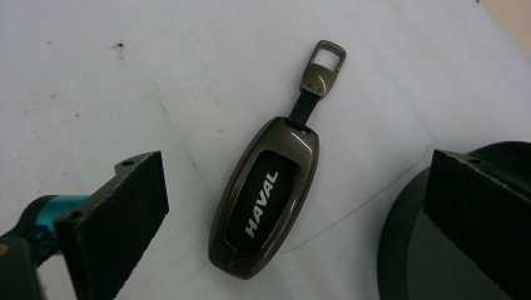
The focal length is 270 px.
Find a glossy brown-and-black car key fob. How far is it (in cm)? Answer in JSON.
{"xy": [268, 186], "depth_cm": 14.7}
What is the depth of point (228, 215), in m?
0.140
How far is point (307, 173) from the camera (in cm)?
14.8
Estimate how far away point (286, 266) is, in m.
0.149
